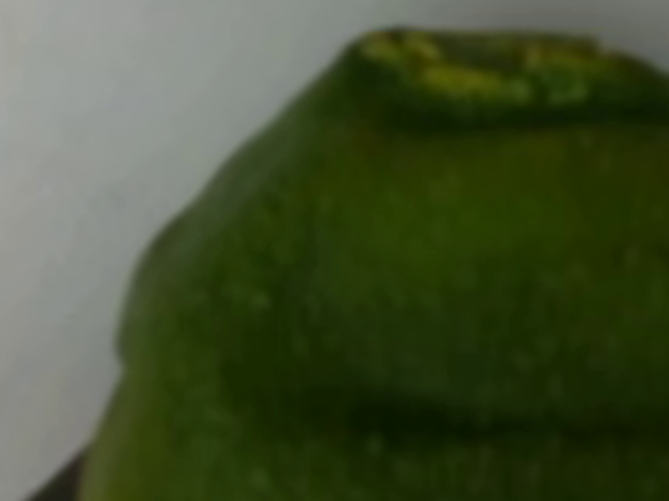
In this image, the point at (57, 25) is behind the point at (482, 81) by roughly 41mm.
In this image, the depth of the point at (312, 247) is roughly 85mm.
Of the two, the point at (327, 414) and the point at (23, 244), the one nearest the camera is the point at (327, 414).
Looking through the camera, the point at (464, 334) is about 80mm away.
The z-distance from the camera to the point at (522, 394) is 78mm.
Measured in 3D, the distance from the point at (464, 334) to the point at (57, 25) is 67mm.
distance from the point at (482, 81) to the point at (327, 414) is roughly 26mm
